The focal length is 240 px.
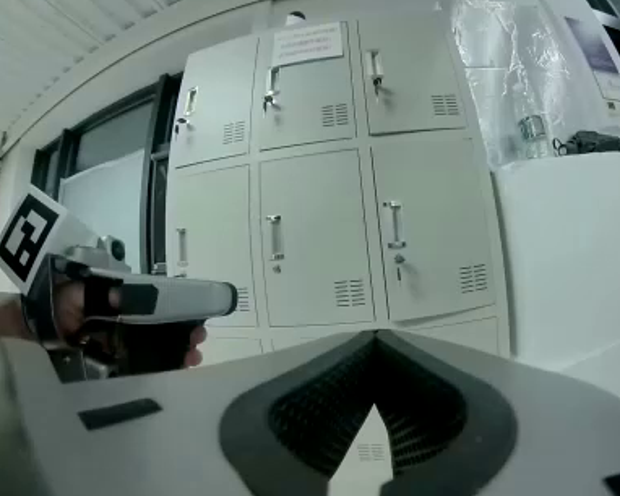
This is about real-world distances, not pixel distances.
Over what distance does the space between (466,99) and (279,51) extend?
57.4cm

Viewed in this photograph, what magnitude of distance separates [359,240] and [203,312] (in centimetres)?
43.5

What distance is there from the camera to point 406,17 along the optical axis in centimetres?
51.4

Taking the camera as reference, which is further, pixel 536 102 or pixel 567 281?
pixel 536 102

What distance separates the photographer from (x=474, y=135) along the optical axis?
0.47 metres

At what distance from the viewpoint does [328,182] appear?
1.903ft

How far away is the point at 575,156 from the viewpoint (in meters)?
0.33

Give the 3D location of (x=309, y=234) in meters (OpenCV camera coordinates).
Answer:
(-0.003, -0.033, 0.596)

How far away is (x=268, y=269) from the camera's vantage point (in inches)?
24.76

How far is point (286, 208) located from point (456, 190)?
41.7cm

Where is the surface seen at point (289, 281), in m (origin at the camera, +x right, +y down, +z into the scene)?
(-0.050, 0.080, 0.613)

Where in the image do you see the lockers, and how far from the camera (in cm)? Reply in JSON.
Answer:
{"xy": [320, 182], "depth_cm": 58.6}

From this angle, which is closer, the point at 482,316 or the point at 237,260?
the point at 482,316

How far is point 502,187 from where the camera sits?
0.44m

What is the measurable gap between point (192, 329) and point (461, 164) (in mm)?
594

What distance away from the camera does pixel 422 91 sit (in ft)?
1.66

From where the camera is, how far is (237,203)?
653 millimetres
